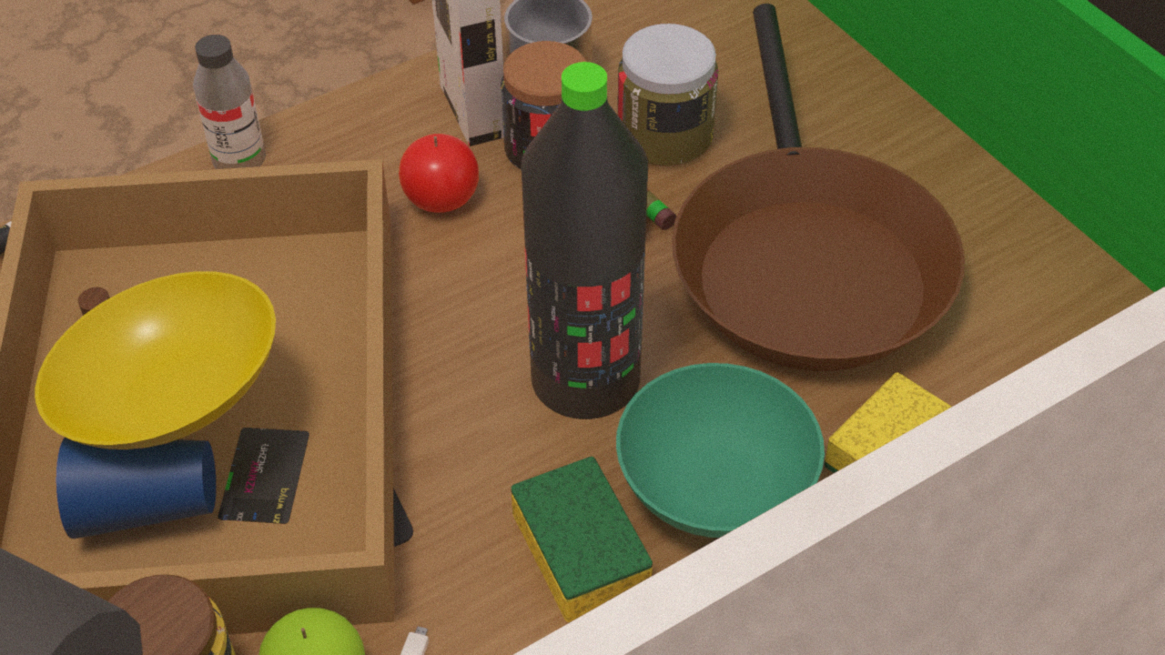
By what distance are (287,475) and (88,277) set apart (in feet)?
0.926

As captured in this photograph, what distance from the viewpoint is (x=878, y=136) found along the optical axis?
143.8 centimetres

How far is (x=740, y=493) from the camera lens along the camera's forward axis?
1.175 meters

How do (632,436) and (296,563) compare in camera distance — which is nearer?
(296,563)

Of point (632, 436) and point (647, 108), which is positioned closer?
point (632, 436)

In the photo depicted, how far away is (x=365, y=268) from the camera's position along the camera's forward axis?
1328 millimetres

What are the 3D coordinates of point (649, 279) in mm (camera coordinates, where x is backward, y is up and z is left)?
(-1323, 41, -57)

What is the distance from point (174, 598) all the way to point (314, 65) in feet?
5.677

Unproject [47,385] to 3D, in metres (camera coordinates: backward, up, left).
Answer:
(-1.150, -0.043, 0.394)

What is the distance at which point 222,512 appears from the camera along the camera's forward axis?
1.166 meters

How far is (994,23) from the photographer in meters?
1.341

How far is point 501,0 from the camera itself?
273.3cm

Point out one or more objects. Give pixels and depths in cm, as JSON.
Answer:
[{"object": "jar", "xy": [669, 92], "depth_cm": 134.5}, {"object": "bowl", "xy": [717, 447], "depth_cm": 120.3}]

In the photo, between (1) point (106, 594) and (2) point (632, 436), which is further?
(2) point (632, 436)

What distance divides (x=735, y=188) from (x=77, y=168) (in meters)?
1.447

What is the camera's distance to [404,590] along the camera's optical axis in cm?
112.6

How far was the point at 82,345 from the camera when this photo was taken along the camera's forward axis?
1188 millimetres

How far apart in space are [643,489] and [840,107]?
0.491 meters
